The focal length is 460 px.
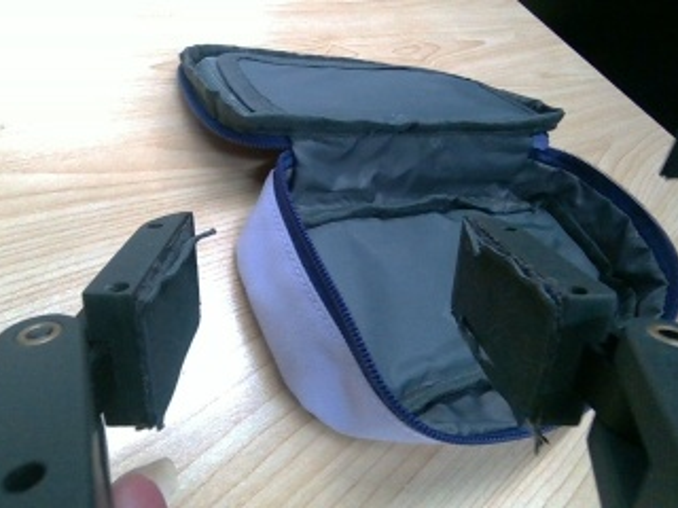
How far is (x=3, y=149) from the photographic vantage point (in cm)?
17.7

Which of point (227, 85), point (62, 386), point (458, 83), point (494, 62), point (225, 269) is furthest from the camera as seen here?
point (494, 62)

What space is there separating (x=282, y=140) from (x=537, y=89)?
0.32 m

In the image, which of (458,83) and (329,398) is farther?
(458,83)

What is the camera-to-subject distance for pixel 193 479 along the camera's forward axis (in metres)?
0.14

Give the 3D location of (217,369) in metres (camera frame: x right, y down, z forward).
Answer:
(-0.045, 0.042, 0.165)

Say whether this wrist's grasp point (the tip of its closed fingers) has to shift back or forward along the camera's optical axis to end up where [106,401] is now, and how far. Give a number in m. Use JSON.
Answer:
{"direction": "back", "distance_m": 0.033}

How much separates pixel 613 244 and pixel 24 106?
31.5 centimetres

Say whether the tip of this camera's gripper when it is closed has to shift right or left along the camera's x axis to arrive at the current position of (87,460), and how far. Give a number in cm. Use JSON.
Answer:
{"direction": "left", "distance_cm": 2.3}

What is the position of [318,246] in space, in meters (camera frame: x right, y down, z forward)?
(-0.009, -0.003, 0.204)

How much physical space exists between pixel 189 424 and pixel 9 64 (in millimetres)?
187

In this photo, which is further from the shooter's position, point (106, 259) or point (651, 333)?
point (106, 259)

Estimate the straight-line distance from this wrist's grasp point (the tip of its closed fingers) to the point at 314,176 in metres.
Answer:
0.11

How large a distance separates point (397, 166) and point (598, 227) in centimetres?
13.3

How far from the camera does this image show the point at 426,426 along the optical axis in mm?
140

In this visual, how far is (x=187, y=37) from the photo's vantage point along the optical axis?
26.6 centimetres

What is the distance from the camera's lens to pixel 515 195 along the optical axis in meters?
0.29

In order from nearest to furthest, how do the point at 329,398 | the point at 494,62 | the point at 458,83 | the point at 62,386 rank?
the point at 62,386 → the point at 329,398 → the point at 458,83 → the point at 494,62

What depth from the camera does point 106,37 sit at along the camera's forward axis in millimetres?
238

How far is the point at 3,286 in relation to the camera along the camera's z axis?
0.487 feet

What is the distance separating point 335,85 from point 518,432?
18.8cm

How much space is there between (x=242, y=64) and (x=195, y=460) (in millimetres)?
192

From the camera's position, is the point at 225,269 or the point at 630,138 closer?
the point at 225,269

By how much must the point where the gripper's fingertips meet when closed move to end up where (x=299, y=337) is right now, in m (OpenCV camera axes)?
(-0.009, 0.034, 0.051)

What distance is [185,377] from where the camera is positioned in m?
0.16

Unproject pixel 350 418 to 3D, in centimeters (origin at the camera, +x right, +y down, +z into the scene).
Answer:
(0.4, 5.6, 15.6)

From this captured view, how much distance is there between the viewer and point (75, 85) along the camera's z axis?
0.691 ft
